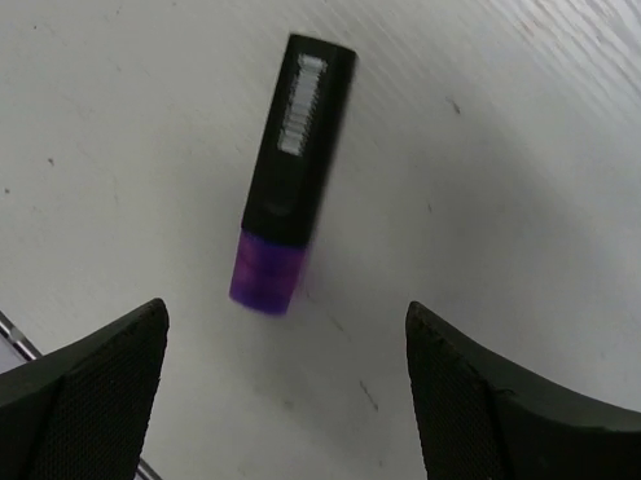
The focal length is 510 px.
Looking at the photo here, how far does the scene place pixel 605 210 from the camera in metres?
0.17

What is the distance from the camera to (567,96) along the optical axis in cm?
16.2

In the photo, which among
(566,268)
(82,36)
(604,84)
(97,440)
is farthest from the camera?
(82,36)

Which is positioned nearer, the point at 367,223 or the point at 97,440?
the point at 97,440

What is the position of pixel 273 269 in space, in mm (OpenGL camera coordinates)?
(-18, -12, -196)

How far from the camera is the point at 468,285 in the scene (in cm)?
19.2

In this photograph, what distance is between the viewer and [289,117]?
176 millimetres

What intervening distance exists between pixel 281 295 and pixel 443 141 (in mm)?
85

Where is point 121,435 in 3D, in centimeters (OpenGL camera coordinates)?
(-4.5, -4.4, -11.0)

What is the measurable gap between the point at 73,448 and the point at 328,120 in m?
0.13

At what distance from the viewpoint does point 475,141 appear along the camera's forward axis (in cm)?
17.4

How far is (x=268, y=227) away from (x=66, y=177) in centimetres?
10.8

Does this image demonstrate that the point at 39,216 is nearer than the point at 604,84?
No

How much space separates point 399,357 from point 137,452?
0.12 metres

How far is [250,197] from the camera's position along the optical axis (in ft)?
0.63

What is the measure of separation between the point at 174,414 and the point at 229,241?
0.360ft

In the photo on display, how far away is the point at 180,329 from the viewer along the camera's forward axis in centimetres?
24.0

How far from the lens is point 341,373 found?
222mm

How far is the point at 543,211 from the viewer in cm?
17.5

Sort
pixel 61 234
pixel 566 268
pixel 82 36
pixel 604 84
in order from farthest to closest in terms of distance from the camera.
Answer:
pixel 61 234 → pixel 82 36 → pixel 566 268 → pixel 604 84

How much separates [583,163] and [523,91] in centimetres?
3.1

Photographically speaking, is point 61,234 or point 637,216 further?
point 61,234

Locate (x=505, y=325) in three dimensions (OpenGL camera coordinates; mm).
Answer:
(70, -33, -193)
